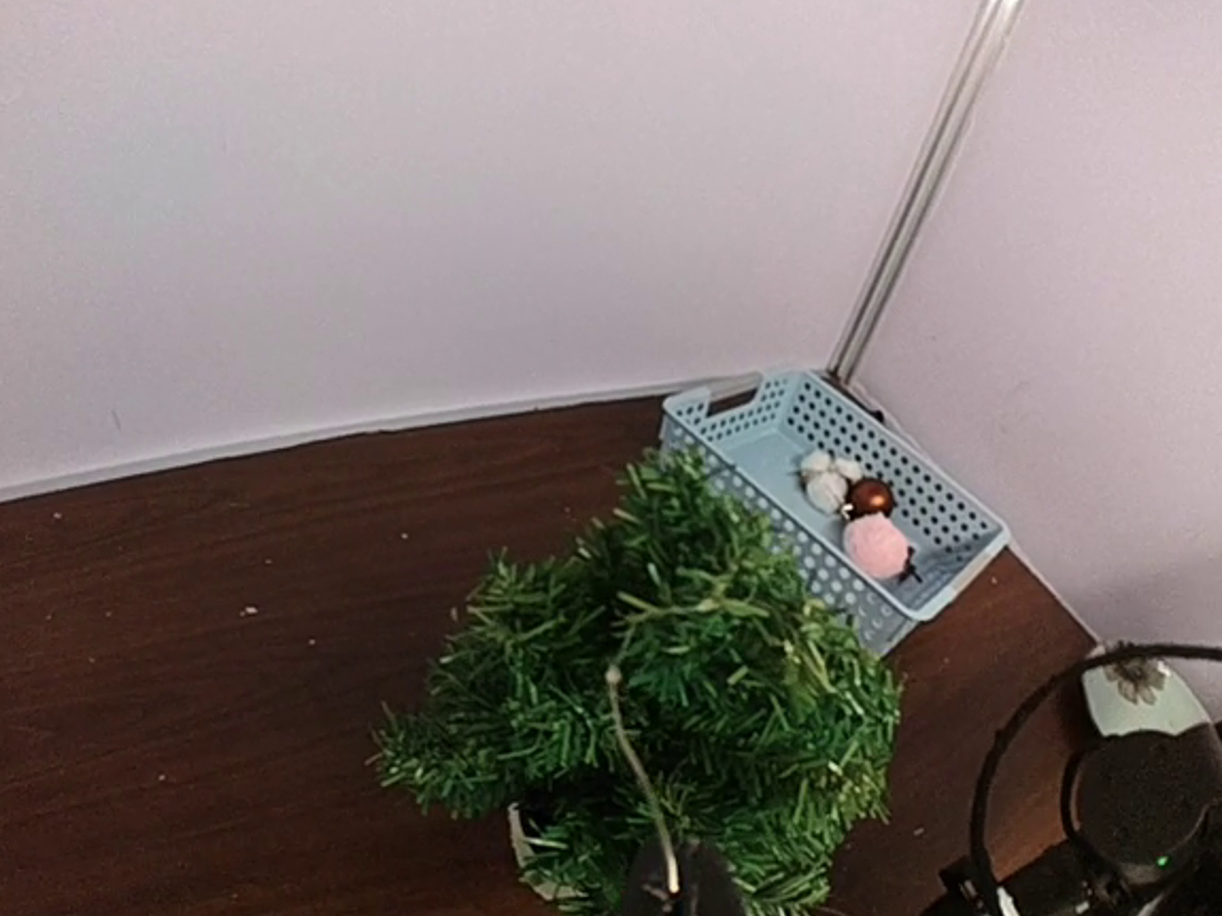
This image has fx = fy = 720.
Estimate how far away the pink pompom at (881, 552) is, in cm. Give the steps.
Physical size ≈ 6.5 cm
Edge pixels: (855, 520), (900, 574)
Size in pixels = sqrt((900 - 855)^2 + (574 - 520)^2) = 70 px
Depth = focal length * physical size / size in pixels = 720 * 6.5 / 70 = 66.9 cm
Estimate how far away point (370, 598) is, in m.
0.490
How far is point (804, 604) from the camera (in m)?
0.198
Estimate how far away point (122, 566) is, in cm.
43.2
